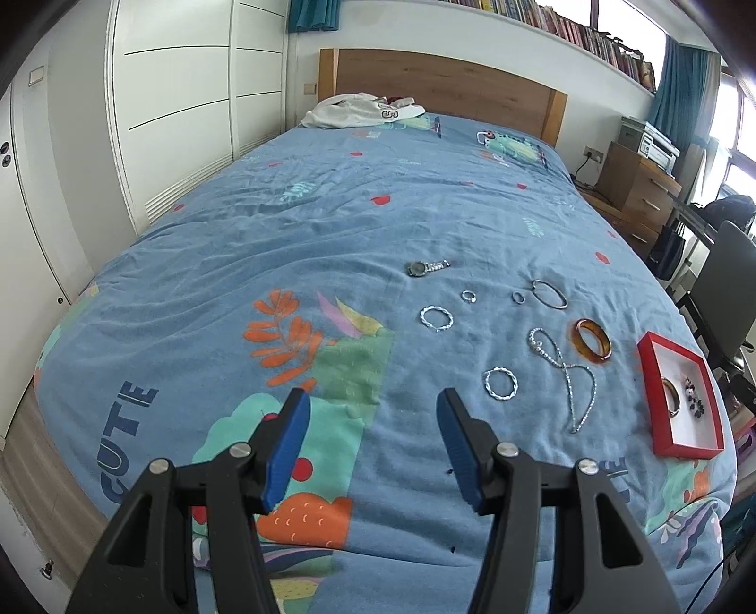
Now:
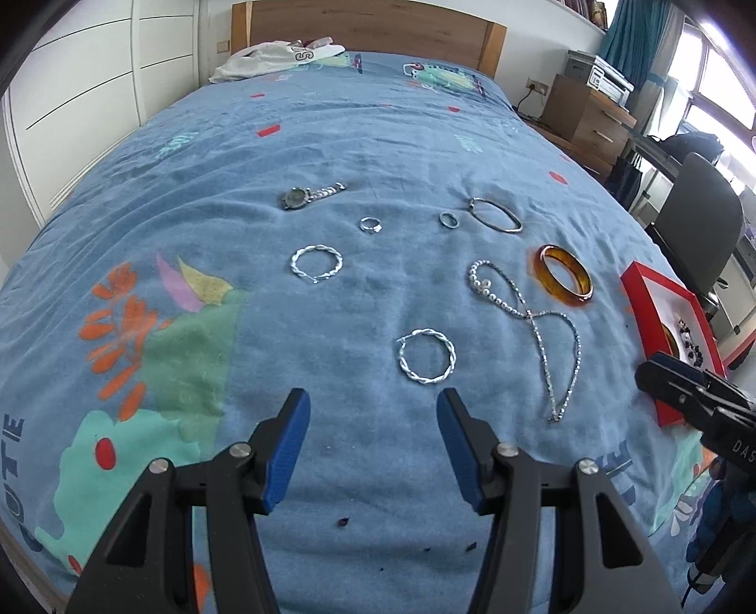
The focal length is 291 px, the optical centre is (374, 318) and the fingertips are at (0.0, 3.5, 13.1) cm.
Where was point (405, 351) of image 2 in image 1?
[488, 379]
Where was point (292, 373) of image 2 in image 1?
[424, 383]
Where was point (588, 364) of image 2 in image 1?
[600, 401]
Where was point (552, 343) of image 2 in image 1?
[577, 384]
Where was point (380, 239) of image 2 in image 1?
[475, 307]
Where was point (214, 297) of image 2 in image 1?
[370, 330]
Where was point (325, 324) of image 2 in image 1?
[444, 357]
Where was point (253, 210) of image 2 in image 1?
[390, 273]
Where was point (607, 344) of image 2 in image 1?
[616, 390]
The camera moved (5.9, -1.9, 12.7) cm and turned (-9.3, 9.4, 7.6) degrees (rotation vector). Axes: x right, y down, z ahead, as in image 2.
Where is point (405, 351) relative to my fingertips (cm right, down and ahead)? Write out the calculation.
Match in image 1: (488, 379)
Lens distortion: too large to triangulate
Depth by eye: about 19.1 cm
Right of the camera = (x - centre x) * depth / focal length = (405 - 374) * 19.1 / 291 = 2.0 cm
Down from the camera = (y - centre y) * depth / focal length = (351 - 318) * 19.1 / 291 = 2.2 cm
From the fingertips = (right, down, depth) - fingertips = (2.0, 2.2, 19.1) - (0.0, 3.5, 13.1) = (2.0, -1.3, 6.0) cm
Would the fingertips close on that exact spot? no
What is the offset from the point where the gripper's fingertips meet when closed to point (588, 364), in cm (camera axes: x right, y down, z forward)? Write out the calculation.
Match in image 1: (600, 401)
Lens distortion: too large to triangulate
Depth by eye: about 19.4 cm
Right of the camera: about 18.0 cm
Down from the camera: about 3.9 cm
From the fingertips = (right, down, depth) - fingertips = (18.0, 3.9, 19.4) - (0.0, 3.5, 13.1) = (18.0, 0.4, 6.3) cm
Would the fingertips close on that exact spot? no
